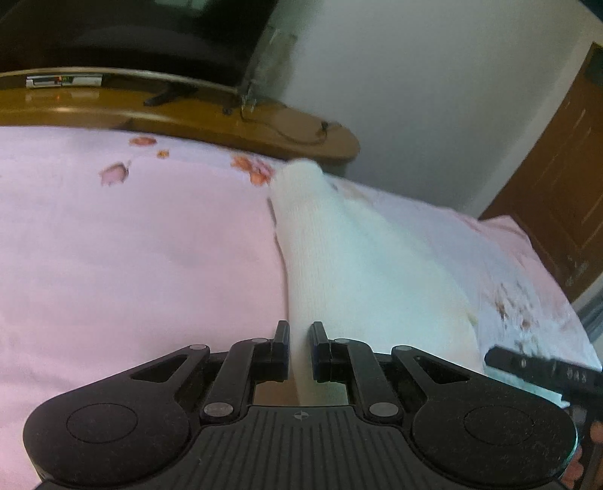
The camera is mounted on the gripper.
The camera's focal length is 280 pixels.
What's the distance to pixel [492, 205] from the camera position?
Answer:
Approximately 149 cm.
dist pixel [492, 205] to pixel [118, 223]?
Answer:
approx 193 cm
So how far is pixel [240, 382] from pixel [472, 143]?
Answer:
That's roughly 164 cm.
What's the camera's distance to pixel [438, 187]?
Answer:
The camera is 142 cm from pixel [438, 187].
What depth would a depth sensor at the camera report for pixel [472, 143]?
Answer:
Approximately 122 cm.
